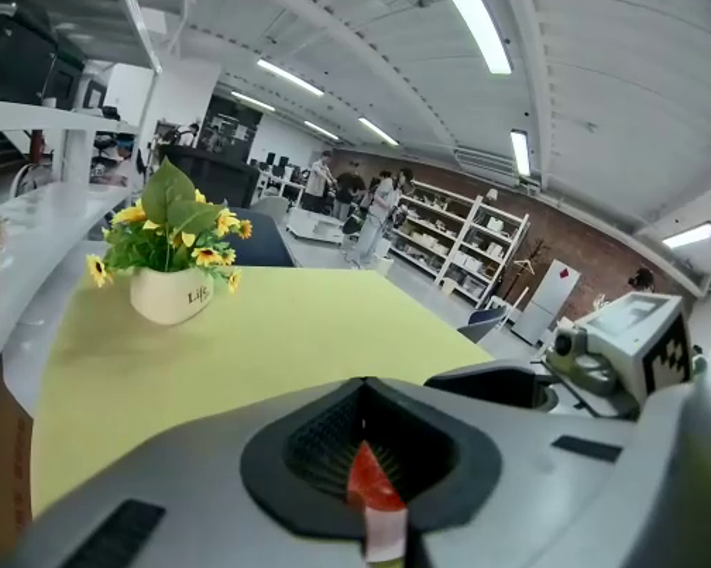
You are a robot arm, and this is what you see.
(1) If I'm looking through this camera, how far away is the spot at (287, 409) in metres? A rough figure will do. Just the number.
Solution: 0.07
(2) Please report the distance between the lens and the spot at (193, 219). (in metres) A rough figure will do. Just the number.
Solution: 0.19
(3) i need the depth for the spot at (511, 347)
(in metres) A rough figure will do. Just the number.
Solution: 2.78
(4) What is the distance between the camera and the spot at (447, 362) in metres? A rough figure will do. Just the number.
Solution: 0.43
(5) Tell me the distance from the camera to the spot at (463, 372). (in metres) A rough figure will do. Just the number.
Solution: 0.18
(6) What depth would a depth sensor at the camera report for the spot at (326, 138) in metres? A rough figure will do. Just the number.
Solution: 4.99
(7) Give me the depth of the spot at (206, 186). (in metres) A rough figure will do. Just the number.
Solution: 0.81
